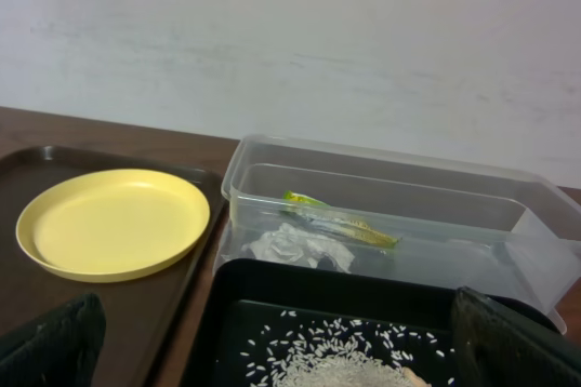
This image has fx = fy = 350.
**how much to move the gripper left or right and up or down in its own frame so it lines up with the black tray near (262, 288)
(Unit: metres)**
0.007 m left, then 0.130 m down

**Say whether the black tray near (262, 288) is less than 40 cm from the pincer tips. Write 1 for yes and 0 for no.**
1

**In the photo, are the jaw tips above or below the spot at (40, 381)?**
above

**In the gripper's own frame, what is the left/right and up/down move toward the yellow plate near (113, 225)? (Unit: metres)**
0.170 m left, then 0.116 m down

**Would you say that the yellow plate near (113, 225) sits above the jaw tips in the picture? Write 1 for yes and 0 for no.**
1

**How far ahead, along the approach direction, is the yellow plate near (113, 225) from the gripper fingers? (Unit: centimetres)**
25.4 cm

